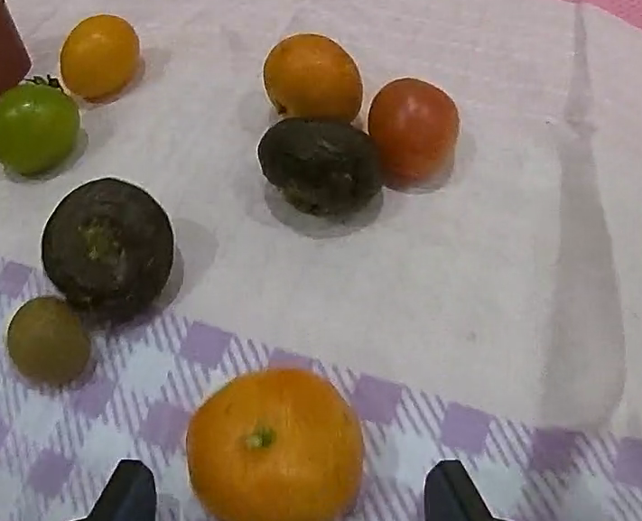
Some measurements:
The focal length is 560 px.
Q1. Which sits further from the lens, the point at column 330, row 18 or the point at column 396, row 417?
A1. point at column 330, row 18

Q2. Distance of the point at column 419, row 403 from camera < 5.8 cm?
A2. No

Q3. Given the point at column 385, row 78 and the point at column 501, row 329, return the one farther from the camera.
A3. point at column 385, row 78

Q4. i need the depth for the point at column 58, row 235
Use centimetres.
A4. 14.5

Q5. How long would a straight line from the point at column 419, row 403 to the point at column 396, row 417 be, in centimetres?
A5. 0.7

Q6. what's the real distance the point at column 501, row 329 to the point at column 58, row 235
Use centimetres.
A6. 12.9

Q7. Straight-line distance, the point at column 385, row 78 to the point at column 330, row 18, in centimetres?
A7. 5.5

Q8. what is distance of the point at column 192, row 203 to the camera
Use centimetres.
A8. 18.6

